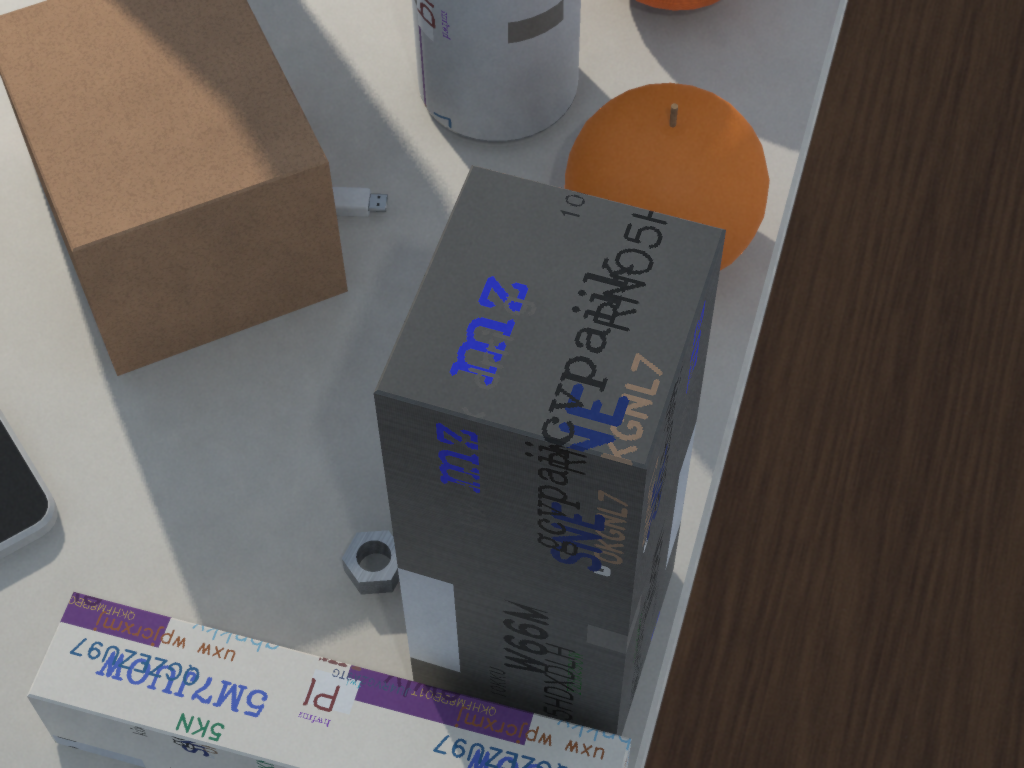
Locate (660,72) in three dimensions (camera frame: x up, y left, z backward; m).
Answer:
(0.130, -0.062, -0.762)

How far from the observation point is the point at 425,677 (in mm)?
595

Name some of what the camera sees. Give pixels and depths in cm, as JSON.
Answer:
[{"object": "box", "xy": [545, 442], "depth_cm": 43.9}]

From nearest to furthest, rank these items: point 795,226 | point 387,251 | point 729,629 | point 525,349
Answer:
point 525,349 → point 387,251 → point 729,629 → point 795,226

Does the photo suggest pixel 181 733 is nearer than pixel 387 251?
Yes

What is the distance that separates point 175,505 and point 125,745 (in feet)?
0.326

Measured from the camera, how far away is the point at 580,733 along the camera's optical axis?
0.566m

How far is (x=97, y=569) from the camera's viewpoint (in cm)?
64.3

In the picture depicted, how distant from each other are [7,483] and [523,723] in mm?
214

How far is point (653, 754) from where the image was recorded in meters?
1.471

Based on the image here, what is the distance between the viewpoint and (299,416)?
26.60 inches

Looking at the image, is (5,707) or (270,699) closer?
(270,699)

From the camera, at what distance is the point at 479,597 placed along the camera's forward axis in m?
0.528

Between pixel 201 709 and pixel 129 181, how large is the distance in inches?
7.30

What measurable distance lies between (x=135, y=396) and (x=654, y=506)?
10.45 inches

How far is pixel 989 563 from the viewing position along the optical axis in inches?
61.34

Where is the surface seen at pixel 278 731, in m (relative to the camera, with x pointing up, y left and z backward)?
(-0.108, 0.072, -0.567)

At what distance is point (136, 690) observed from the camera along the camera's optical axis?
1.884ft
